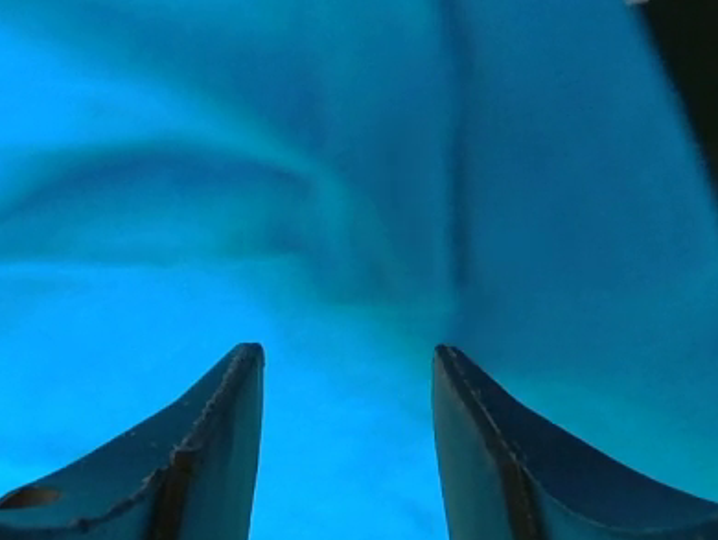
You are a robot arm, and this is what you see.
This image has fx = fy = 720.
Which one is farther, camera-wise: pixel column 177, row 61 or pixel column 400, row 461?
pixel column 400, row 461
depth from camera for pixel column 312, row 32
Answer in cm.
around 13.0cm
How far is pixel column 485, row 257 from where the picture was taken? Answer in cm.
around 14.0cm
Camera-wise, pixel column 567, row 59 or pixel column 104, row 485, which is closer?
pixel column 104, row 485
Quick one: depth of pixel column 317, row 421? Answer in cm.
around 17.7cm
Measure the straight-line distance from pixel column 485, row 257 to pixel column 177, row 61. Answer in cm.
around 7.2cm
What's the distance between pixel column 567, row 59 and pixel column 317, row 421? Answer in cm.
around 10.3cm
